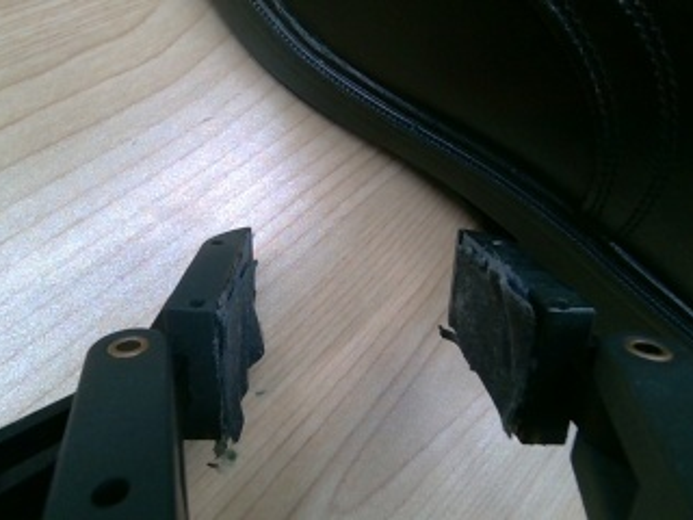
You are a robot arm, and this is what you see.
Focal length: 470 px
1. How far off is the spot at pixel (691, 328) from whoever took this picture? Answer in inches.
4.2 in
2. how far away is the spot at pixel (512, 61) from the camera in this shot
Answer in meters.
0.100 m
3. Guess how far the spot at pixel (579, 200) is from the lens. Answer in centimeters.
11.3 cm
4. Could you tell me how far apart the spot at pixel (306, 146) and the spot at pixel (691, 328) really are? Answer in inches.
3.9 in
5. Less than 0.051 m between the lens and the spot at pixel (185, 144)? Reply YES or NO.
NO
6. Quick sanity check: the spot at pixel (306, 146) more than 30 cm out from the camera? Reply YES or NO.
NO
